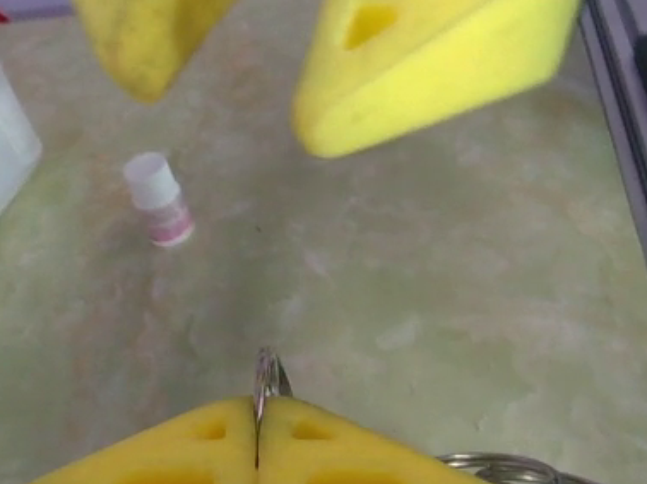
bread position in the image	not visible
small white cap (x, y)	158,199
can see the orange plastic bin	nope
